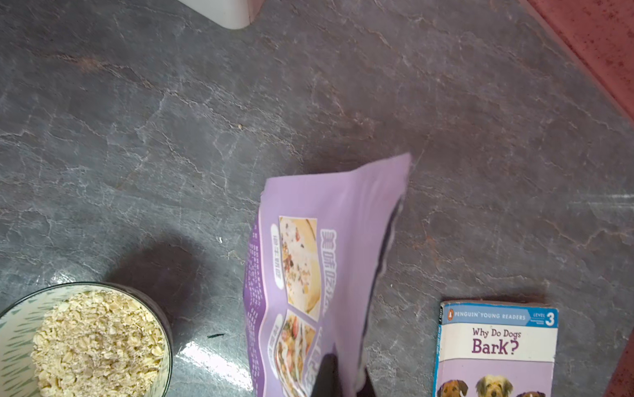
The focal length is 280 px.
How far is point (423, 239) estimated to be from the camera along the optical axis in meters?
0.307

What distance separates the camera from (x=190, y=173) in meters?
0.269

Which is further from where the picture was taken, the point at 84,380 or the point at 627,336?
the point at 627,336

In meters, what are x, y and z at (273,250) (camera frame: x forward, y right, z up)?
(0.157, -0.024, -0.028)

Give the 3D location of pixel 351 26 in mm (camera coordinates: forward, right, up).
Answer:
(297, 38, 168)

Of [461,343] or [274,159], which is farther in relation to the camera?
[461,343]

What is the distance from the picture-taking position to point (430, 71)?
31.1cm

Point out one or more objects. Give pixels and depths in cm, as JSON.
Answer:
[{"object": "blue dog-picture book", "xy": [495, 380], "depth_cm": 30.6}]

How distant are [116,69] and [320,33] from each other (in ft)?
0.620

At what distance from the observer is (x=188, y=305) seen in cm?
26.7

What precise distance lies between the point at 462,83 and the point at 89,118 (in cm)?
37.6

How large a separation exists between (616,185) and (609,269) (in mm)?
111

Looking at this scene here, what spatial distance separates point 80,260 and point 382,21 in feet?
1.186

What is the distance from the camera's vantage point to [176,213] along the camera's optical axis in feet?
0.876

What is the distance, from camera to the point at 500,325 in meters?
0.306

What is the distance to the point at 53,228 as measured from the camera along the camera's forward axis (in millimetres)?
252

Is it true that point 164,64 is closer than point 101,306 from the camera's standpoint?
No

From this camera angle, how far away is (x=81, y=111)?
0.842 ft
